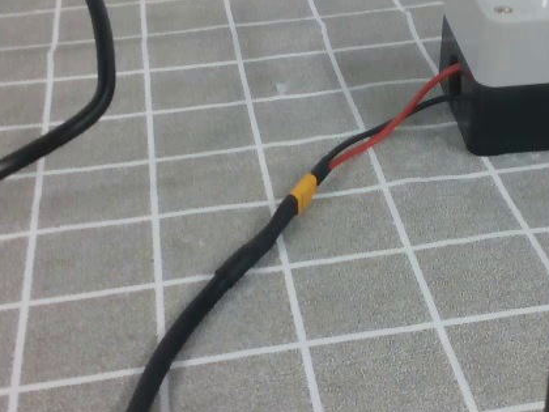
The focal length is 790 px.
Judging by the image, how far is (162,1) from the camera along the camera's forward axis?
1.634ft

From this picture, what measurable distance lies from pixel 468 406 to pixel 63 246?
17.4 cm

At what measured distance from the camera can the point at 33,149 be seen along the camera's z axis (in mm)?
327

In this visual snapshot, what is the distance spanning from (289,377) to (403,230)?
85mm

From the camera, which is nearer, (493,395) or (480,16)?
(493,395)

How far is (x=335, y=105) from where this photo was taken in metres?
0.394

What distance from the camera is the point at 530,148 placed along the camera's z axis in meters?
0.352

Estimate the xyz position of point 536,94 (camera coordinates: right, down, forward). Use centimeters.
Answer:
(11.1, -4.7, 33.5)

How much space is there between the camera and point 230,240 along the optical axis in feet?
1.059

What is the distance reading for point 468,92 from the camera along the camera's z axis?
34.3 centimetres

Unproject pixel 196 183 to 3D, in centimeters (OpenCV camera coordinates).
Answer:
(-3.5, -1.0, 35.4)

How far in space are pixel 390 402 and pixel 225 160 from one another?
0.494 ft

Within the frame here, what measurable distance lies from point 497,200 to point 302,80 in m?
0.132

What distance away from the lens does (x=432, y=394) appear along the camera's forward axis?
0.846 ft

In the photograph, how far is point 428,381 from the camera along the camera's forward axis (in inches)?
10.30

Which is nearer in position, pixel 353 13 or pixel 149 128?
pixel 149 128

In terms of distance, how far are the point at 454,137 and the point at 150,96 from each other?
0.156 meters

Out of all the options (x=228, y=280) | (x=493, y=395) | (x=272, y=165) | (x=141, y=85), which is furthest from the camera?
(x=141, y=85)

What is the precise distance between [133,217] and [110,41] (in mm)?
82

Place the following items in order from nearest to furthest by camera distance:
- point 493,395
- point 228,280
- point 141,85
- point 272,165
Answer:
point 493,395 → point 228,280 → point 272,165 → point 141,85

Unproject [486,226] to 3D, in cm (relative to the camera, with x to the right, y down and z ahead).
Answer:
(8.6, 0.8, 31.8)

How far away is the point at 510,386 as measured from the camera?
0.258 m

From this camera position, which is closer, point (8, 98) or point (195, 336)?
point (195, 336)
